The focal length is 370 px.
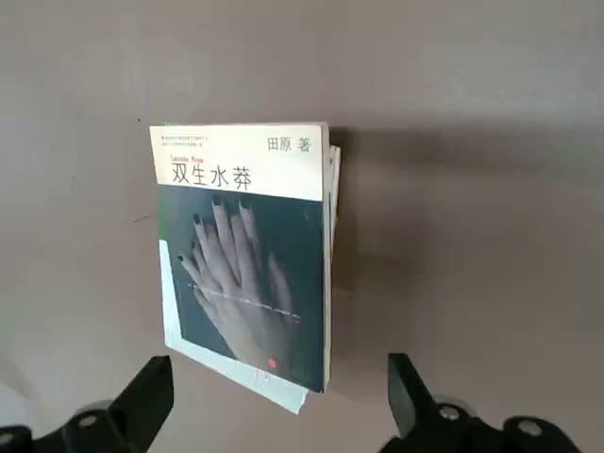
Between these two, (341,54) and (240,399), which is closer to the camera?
(341,54)

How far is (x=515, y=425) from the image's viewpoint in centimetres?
9.1

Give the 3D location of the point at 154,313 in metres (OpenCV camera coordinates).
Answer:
(-0.190, 0.109, 0.465)

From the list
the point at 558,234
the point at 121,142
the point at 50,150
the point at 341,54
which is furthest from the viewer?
the point at 50,150

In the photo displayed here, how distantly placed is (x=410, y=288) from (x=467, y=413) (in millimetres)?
210

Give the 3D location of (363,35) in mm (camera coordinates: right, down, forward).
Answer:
(45, -143, 270)

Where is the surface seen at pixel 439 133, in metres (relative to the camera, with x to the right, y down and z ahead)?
(0.098, -0.068, 0.262)

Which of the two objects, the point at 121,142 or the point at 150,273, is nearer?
the point at 121,142

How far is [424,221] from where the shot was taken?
0.282m

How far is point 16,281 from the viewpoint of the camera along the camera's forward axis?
620 millimetres

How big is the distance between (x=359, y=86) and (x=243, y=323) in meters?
0.220

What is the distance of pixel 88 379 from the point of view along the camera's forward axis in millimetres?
588

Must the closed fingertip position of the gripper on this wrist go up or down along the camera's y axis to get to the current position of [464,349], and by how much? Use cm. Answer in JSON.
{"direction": "down", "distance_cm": 4.3}

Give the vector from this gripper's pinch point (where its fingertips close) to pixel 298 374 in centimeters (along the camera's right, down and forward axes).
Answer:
(0.5, 6.8, 14.9)

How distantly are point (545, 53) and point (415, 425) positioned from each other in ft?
0.777

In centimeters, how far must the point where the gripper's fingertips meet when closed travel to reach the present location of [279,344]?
15.9

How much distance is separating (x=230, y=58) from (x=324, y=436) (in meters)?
0.386

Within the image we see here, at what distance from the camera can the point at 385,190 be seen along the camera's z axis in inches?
11.43

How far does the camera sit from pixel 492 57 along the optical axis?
0.777 ft

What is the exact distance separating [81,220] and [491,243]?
19.30 inches

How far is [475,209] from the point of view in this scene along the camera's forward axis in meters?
0.264

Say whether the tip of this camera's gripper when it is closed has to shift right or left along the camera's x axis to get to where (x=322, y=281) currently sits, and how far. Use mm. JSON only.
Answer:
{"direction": "right", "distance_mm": 22}

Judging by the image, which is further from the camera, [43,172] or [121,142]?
[43,172]

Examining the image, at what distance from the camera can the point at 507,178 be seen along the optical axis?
0.250 meters

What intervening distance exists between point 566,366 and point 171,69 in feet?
1.385

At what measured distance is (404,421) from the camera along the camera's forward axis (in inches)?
4.50

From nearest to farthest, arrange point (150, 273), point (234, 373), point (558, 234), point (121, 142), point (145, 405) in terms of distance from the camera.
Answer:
point (145, 405), point (558, 234), point (234, 373), point (121, 142), point (150, 273)
